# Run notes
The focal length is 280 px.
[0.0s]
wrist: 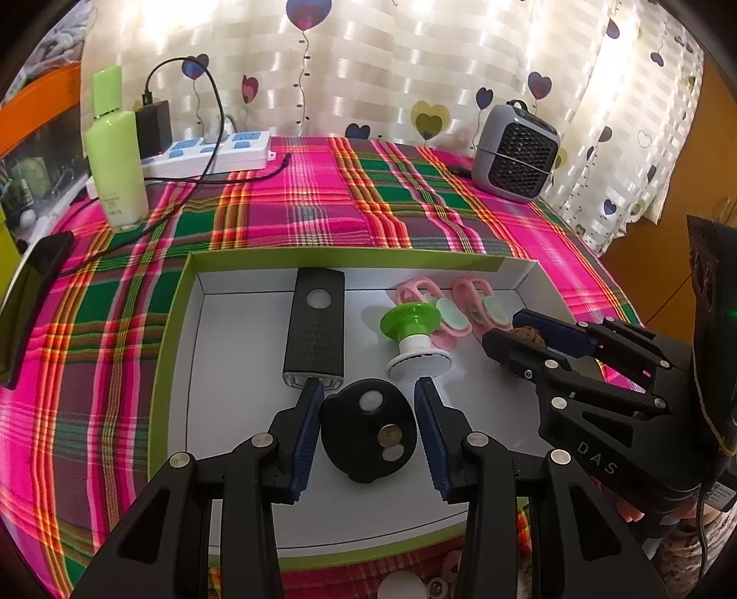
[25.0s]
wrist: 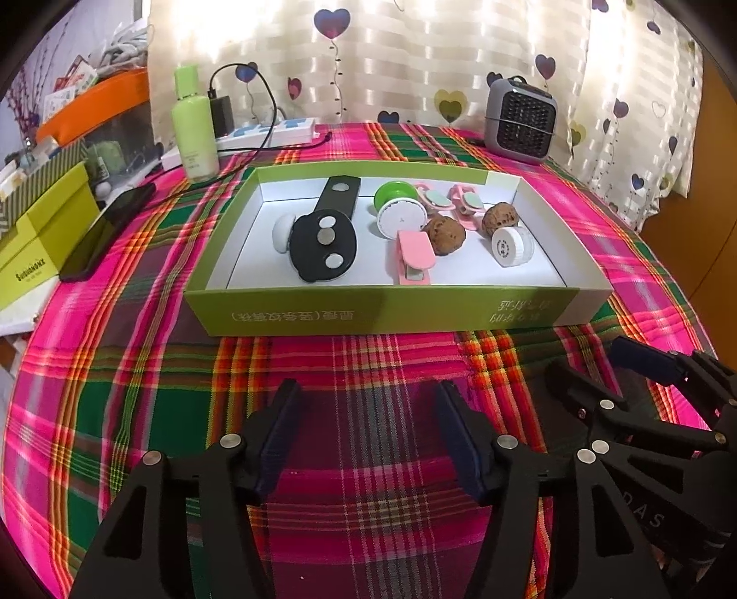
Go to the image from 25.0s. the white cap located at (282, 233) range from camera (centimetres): 16.6
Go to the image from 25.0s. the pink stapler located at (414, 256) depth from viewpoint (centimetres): 14.7
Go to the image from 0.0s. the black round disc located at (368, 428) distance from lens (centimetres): 10.5
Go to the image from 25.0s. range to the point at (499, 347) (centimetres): 14.0
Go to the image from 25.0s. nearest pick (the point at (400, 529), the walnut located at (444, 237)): point at (400, 529)
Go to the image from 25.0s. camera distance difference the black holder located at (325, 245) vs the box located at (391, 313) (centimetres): 2.5
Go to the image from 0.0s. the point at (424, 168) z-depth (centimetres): 34.7
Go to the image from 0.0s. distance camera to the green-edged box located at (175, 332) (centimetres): 11.1
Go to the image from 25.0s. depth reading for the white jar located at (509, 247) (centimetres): 16.8
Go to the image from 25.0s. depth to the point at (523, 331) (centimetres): 14.6
